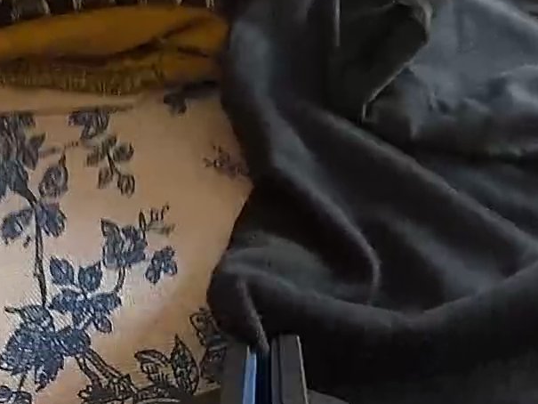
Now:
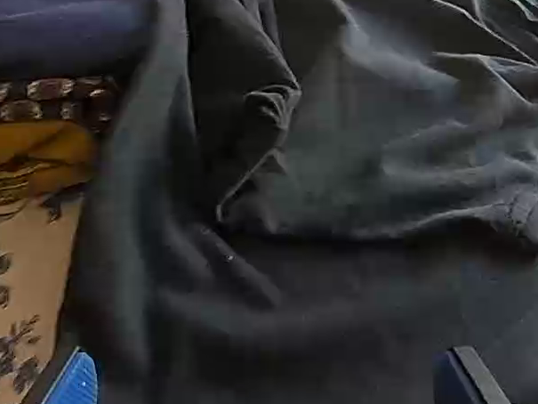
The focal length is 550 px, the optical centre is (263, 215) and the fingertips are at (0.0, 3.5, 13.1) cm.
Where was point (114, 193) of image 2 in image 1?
[262, 86]
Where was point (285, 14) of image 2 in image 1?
out of view
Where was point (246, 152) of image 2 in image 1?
[393, 56]
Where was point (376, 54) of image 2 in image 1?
out of view
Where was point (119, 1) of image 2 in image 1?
out of view
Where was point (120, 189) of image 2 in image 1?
[267, 82]
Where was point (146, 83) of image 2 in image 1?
out of view
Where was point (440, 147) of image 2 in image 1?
out of view
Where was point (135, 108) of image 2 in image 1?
[278, 5]
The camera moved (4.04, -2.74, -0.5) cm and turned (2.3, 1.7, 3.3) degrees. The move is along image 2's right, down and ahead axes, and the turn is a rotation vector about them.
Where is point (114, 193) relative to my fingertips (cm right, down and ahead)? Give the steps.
Match in image 1: (262, 86)
Lens distortion: small
Corrected for the turn = (262, 86) rotated by (-2.3, -1.7, -3.3) degrees = (239, 110)
Shift in x = 239 − 114 = 125 px
Pixels from centre = 239 − 263 = -24 px
Depth = (focal length × move right − pixels from centre × move ahead) ÷ shift = (550 × 4.04 − (-24) × (-0.5)) ÷ 125 = (2222 − 12) ÷ 125 = 2210 ÷ 125 = 17.7 cm
Right of the camera = (x − centre x) × depth ÷ focal length = (114 − 263) × 17.7 ÷ 550 = -4.8 cm
Down from the camera = (y − centre y) × depth ÷ focal length = (193 − 215) × 17.7 ÷ 550 = -0.7 cm
From the fingertips = (right, down, depth) − fingertips = (-4.8, -0.7, 17.7) − (0.0, 3.5, 13.1) = (-4.8, -4.2, 4.6) cm
Between the fingers? no
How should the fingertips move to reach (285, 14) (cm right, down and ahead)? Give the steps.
Match in image 1: out of view, so can't triangulate
Depth by eye ≈ 27.0 cm
Right of the camera ≈ 1.1 cm
Down from the camera ≈ -10.4 cm
From the fingertips = (right, down, depth) − fingertips = (1.1, -10.4, 27.0) − (0.0, 3.5, 13.1) = (1.1, -13.9, 13.9) cm
Between the fingers? no
